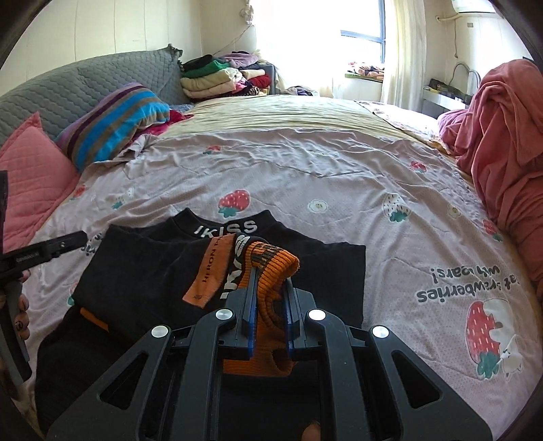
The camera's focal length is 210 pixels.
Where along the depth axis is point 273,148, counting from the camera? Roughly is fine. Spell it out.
fifty-two centimetres
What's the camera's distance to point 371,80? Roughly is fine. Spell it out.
one hundred ninety-four centimetres
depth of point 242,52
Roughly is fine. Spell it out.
one hundred eighty-nine centimetres
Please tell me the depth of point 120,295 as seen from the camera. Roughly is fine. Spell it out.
twenty centimetres
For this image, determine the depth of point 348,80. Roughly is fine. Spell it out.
two hundred two centimetres
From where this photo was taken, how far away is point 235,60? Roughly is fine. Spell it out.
one hundred fifty-nine centimetres
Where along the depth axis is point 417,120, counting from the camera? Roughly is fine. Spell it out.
ninety-one centimetres
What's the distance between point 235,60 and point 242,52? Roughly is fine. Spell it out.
fifty-four centimetres
